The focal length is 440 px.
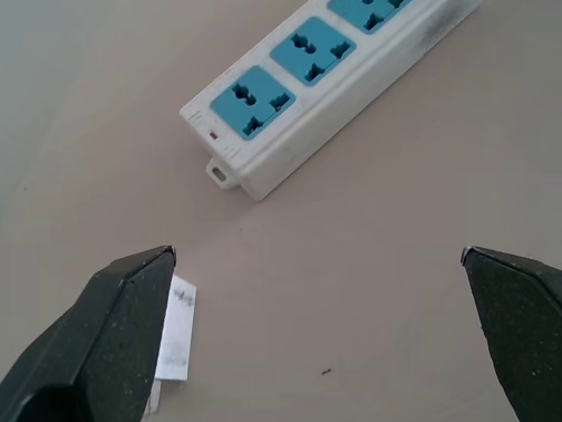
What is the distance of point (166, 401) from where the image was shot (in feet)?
0.695

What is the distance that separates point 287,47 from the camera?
0.231 m

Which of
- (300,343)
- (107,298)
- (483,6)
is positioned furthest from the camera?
(483,6)

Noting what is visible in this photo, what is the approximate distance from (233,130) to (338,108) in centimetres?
5.6

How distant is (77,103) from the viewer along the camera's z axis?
11.67 inches

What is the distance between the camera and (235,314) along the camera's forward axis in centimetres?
22.2

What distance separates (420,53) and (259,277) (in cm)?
15.3

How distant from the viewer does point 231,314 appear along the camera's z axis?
0.731ft

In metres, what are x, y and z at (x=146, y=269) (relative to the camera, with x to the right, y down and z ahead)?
(-0.026, 0.011, 0.083)

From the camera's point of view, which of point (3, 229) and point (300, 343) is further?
point (3, 229)

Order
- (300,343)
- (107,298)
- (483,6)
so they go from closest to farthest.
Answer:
(107,298), (300,343), (483,6)

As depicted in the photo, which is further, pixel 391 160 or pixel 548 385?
pixel 391 160

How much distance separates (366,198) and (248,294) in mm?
79

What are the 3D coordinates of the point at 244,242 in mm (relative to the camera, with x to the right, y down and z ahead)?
(-20, 17, 236)

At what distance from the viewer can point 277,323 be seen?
0.710 ft

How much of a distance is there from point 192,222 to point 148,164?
5.0cm

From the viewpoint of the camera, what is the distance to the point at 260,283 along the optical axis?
22.6 cm

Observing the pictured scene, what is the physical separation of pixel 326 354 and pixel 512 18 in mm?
212

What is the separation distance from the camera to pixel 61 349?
6.0 centimetres

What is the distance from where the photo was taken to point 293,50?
9.04 inches

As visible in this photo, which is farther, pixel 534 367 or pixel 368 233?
pixel 368 233

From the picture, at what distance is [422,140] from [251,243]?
0.107m

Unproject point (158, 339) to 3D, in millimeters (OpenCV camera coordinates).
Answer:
(-25, 27, 90)
